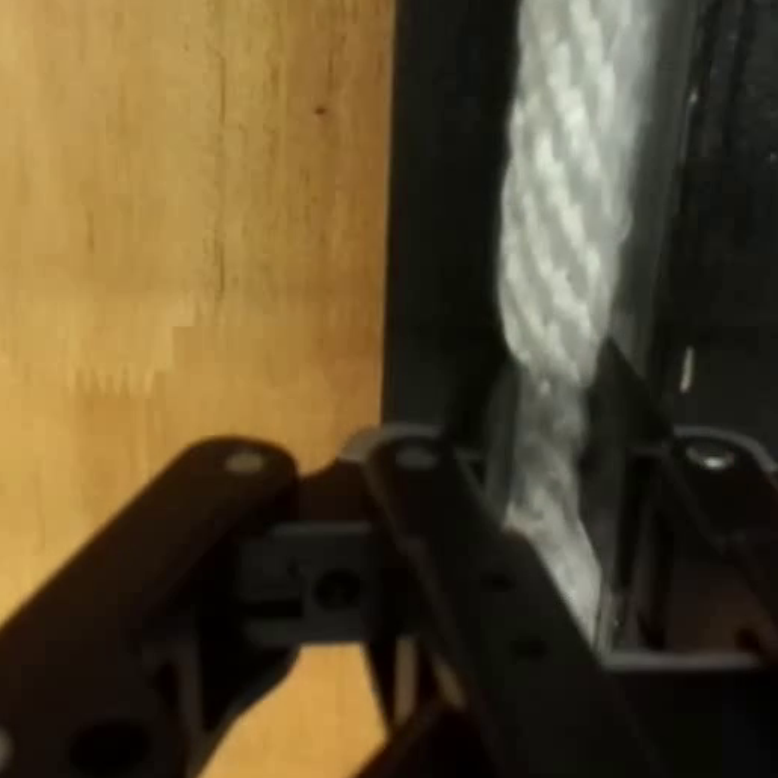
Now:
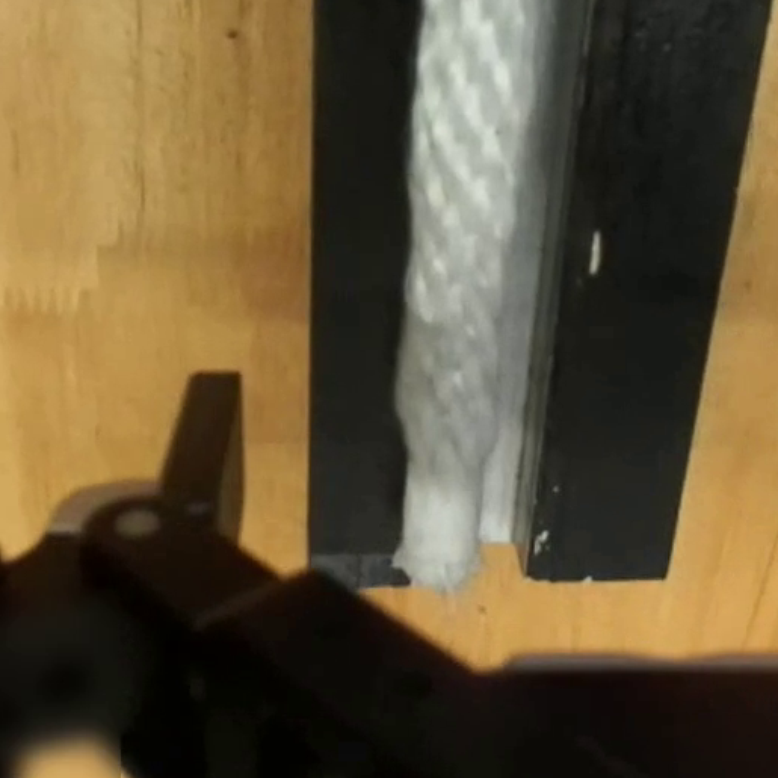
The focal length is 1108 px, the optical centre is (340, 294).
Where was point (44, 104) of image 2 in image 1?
[121, 183]
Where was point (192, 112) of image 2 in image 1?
[276, 190]
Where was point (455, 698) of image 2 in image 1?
on the gripper
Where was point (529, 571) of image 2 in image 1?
hidden
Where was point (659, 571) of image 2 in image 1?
out of view
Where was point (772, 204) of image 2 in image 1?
out of view
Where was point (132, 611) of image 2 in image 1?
on the gripper
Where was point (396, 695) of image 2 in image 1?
on the gripper
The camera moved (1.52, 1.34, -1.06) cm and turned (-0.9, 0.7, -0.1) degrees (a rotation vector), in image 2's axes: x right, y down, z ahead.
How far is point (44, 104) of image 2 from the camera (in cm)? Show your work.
In image 1: (121, 183)
Lens distortion: small
Corrected for the turn = (121, 183) rotated by (0.9, -0.7, 0.1) degrees = (107, 165)
Parallax in x = 107 - 44 = 63 px
Pixels from centre = 107 - 340 = -233 px
Depth = (focal length · move right - pixels from centre · move ahead) / parallax = (1108 · 1.52 - (-233) · (-1.06)) / 63 = (1684.16 - 246.98) / 63 = 1437.18 / 63 = 22.8 cm
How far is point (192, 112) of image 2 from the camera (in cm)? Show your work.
In image 1: (276, 190)
Lens distortion: small
Corrected for the turn = (276, 190) rotated by (0.9, -0.7, 0.1) degrees = (262, 172)
Parallax in x = 262 - 192 = 70 px
Pixels from centre = 262 - 340 = -78 px
Depth = (focal length · move right - pixels from centre · move ahead) / parallax = (1108 · 1.52 - (-78) · (-1.06)) / 70 = (1684.16 - 82.68) / 70 = 1601.48 / 70 = 22.9 cm
